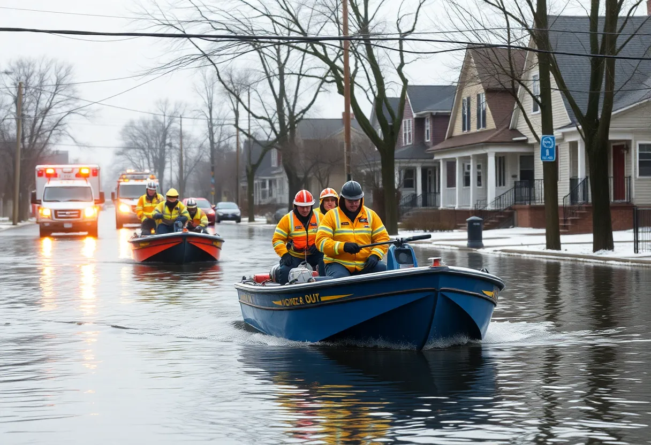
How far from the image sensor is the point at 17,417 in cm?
764

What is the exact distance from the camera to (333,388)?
895 cm

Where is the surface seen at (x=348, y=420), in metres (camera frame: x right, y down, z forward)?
(0.17, 1.46, 7.52)

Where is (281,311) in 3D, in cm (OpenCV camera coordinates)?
(-50, 103, 1174)

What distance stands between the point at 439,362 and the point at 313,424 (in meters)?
3.16

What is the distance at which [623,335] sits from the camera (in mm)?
12195

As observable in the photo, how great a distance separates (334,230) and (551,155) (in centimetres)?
1694

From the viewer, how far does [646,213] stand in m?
32.2

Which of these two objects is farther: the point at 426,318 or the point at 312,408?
the point at 426,318

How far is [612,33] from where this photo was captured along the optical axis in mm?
24484

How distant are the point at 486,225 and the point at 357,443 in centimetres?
3822

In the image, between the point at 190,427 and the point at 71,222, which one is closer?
the point at 190,427

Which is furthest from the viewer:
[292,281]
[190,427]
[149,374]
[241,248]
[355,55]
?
[355,55]

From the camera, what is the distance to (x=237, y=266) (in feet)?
80.9

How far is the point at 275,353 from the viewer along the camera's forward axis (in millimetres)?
11141

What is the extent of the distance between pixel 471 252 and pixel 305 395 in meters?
21.7

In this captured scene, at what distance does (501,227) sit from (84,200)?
18.2 m

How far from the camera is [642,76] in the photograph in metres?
40.3

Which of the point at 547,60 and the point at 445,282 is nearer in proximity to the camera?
the point at 445,282

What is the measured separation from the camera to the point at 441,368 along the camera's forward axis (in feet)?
32.4

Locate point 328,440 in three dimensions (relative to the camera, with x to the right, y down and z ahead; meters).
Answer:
(0.02, 1.47, 6.87)

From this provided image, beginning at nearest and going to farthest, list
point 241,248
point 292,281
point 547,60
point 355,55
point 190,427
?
point 190,427
point 292,281
point 547,60
point 241,248
point 355,55

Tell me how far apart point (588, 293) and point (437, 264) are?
7794 mm
